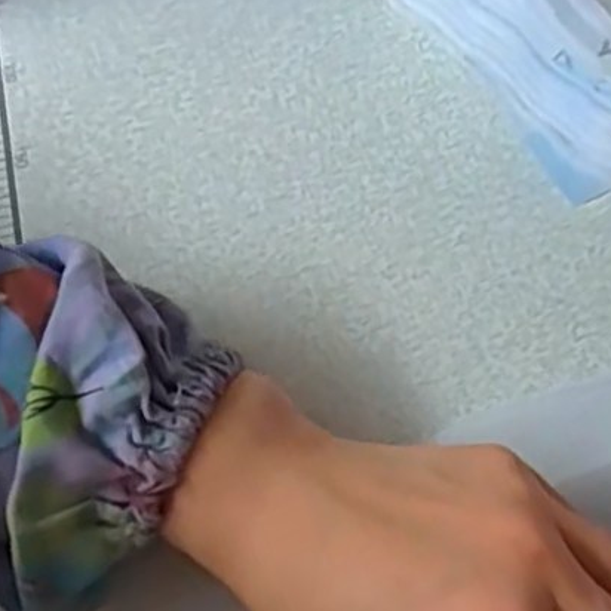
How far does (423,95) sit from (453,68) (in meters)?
0.024

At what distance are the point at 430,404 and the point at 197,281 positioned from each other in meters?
0.105

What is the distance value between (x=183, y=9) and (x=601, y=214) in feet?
0.735

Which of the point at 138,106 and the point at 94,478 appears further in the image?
the point at 138,106

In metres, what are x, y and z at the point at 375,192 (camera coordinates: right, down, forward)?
(0.031, -0.049, 0.398)

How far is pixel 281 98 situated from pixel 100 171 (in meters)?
0.087

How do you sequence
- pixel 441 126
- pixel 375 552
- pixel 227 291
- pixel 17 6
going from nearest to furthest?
1. pixel 375 552
2. pixel 227 291
3. pixel 441 126
4. pixel 17 6

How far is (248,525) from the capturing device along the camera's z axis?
0.273m

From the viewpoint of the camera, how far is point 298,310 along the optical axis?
14.49 inches

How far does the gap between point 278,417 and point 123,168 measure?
0.163m

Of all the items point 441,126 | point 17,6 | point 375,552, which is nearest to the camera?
point 375,552

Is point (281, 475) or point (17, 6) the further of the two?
point (17, 6)

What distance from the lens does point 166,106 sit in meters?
0.421

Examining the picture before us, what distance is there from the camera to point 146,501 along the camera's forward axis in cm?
27.2

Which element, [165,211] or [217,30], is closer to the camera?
[165,211]

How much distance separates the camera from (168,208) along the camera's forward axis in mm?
392

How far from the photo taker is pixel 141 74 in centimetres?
42.9

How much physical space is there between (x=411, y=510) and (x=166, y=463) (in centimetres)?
7.2

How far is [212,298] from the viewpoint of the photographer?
14.64 inches

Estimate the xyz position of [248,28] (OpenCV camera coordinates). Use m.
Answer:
(-0.027, -0.133, 0.442)

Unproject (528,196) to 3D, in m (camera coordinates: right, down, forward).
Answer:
(0.097, -0.048, 0.395)

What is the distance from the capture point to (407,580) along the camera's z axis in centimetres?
25.5

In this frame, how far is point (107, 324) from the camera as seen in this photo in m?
0.280
